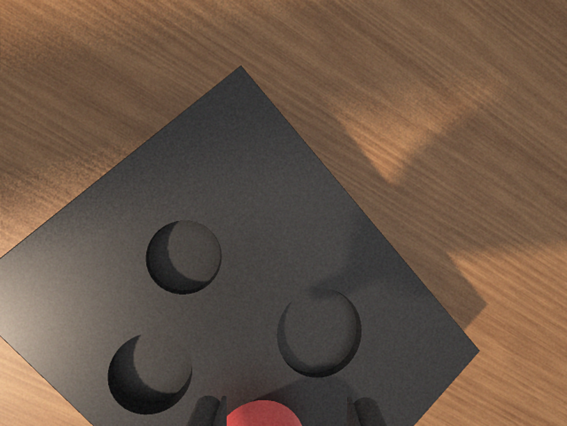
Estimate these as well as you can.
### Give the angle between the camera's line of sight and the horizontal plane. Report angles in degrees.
Roughly 78 degrees.

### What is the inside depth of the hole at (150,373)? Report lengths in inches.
Roughly 0.5 in.

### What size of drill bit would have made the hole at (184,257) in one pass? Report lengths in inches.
Roughly 1.3 in.

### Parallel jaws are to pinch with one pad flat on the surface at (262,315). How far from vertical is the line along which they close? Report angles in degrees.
Roughly 0 degrees.

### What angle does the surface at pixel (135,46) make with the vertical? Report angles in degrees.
Roughly 90 degrees.

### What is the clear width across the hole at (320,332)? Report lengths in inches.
Roughly 1.7 in.

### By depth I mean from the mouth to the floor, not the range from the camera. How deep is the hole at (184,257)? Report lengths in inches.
Roughly 0.5 in.

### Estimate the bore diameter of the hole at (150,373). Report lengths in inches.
Roughly 1.4 in.

